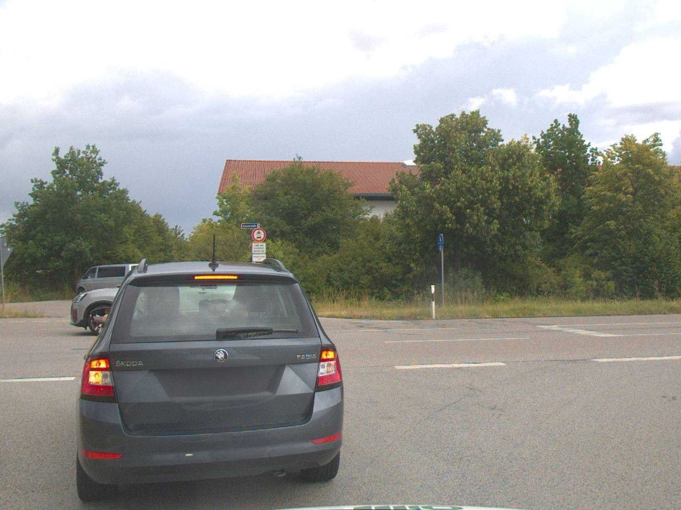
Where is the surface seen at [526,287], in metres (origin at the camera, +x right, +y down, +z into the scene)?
(9.14, 1.52, 33.47)

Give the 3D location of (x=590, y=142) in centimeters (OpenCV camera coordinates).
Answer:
(1369, -586, 3695)

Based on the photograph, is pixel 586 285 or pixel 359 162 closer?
pixel 586 285

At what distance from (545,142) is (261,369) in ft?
120

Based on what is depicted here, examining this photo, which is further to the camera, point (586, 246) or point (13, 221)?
point (13, 221)

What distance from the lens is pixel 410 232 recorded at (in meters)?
29.3

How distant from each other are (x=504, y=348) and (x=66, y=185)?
35.5m

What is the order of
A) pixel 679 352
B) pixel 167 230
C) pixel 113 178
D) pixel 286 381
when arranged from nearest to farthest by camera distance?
pixel 286 381, pixel 679 352, pixel 113 178, pixel 167 230

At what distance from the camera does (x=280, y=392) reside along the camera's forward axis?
3.94m

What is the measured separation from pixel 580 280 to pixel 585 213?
917 centimetres

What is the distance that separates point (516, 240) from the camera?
3022cm

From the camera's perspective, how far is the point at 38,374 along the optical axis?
981cm

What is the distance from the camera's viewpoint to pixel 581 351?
11.1m

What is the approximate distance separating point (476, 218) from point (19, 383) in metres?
21.7

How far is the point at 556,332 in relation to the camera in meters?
15.2

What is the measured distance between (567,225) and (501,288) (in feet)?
24.7

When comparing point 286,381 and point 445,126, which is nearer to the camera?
point 286,381

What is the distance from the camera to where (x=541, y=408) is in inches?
271

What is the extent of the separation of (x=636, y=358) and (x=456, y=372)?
3.06 m

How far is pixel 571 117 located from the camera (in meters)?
39.3

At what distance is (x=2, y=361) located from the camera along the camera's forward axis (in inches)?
459

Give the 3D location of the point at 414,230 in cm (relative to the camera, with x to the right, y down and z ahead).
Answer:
(319, -102, 2928)

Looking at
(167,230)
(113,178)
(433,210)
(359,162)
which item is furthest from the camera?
(167,230)
